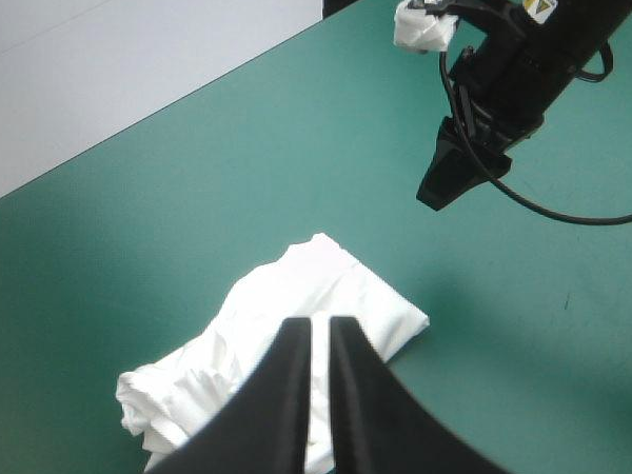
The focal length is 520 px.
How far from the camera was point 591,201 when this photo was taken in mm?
558

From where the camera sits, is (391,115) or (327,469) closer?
(327,469)

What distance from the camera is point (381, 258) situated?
54.6 cm

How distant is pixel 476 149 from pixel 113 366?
39.2cm

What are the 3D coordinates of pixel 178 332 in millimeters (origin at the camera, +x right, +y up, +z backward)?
(-137, -95, -526)

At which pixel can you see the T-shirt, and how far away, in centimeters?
(300, 305), 49.7 centimeters

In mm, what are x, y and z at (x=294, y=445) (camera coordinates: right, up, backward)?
(-3, -28, -72)

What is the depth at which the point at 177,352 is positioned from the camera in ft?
1.633

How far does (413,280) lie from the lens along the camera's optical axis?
20.89 inches

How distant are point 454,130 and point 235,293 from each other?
26.0 cm

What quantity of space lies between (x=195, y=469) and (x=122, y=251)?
557mm

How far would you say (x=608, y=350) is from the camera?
47.7 centimetres

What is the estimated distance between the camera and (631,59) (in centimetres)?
66.0

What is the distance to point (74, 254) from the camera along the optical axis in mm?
588

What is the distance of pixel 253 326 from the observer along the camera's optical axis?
47.8 centimetres
